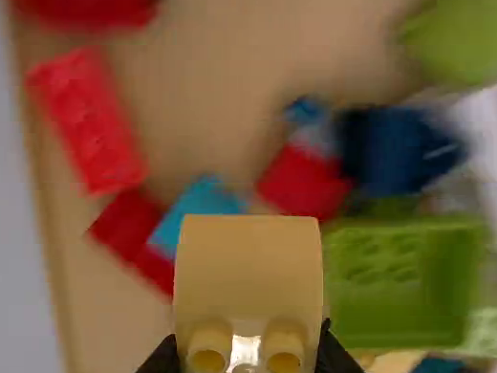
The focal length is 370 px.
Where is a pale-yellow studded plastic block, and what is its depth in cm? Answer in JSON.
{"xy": [249, 271], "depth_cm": 8.1}
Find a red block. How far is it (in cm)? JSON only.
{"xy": [71, 86], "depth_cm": 17.1}
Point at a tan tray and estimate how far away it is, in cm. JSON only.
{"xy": [206, 76], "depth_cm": 17.4}
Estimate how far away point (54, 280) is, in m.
0.235
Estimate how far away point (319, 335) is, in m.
0.086
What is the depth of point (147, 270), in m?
0.191
